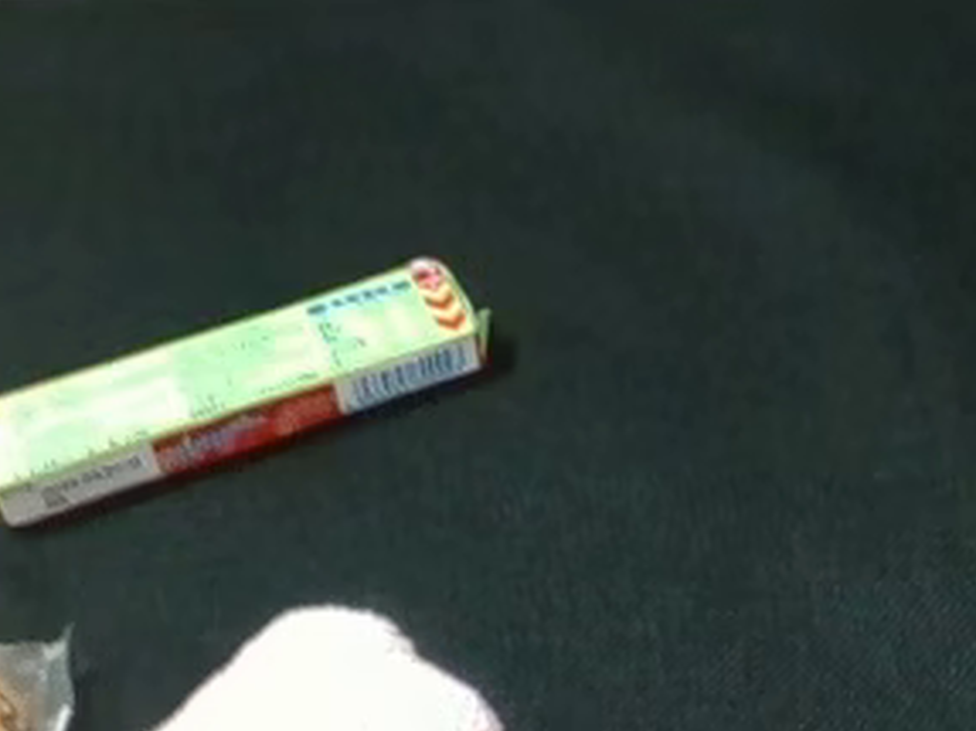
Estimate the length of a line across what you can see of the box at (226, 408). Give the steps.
Actual size: about 3.4 cm
Edge pixels: (201, 330), (241, 453)
Size in pixels = sqrt((241 - 201)^2 + (453 - 330)^2) = 129 px
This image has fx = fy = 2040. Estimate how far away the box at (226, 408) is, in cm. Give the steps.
Depth = focal length * actual size / size in pixels = 2040 * 3.4 / 129 = 53.8 cm
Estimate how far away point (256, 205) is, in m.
0.592
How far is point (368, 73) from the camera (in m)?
0.632
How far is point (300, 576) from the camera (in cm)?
49.6
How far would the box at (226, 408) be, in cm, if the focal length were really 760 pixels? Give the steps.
Depth = focal length * actual size / size in pixels = 760 * 3.4 / 129 = 20.0 cm
